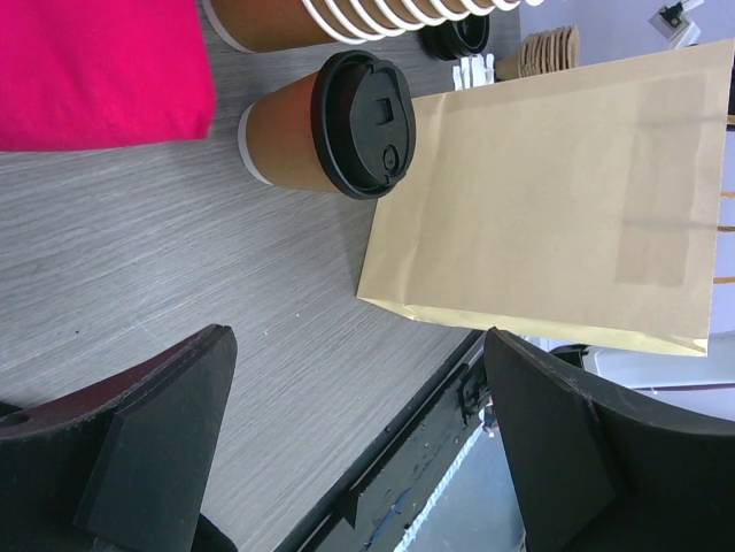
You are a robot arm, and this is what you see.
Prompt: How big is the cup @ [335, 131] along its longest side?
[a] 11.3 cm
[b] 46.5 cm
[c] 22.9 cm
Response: [a] 11.3 cm

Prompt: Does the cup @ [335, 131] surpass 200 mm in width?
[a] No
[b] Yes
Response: [a] No

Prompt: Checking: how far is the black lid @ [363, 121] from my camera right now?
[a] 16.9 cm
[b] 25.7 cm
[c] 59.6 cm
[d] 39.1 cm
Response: [b] 25.7 cm

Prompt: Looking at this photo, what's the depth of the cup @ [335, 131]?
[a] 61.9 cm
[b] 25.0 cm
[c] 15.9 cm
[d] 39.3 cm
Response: [b] 25.0 cm

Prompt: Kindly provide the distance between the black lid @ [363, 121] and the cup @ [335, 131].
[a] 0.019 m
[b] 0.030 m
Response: [a] 0.019 m

